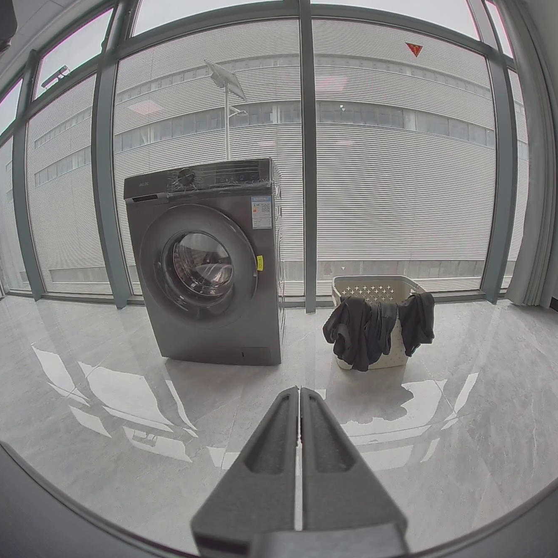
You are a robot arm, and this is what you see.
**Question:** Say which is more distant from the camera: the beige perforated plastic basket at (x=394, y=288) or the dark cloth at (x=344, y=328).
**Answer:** beige perforated plastic basket

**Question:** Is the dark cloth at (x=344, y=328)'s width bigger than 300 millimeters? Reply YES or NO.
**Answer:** NO.

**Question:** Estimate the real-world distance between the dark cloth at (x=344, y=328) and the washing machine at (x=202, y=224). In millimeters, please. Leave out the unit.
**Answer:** 614

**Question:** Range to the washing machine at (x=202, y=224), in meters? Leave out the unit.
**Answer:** 0.716

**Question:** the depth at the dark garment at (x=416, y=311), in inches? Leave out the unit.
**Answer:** 29.1

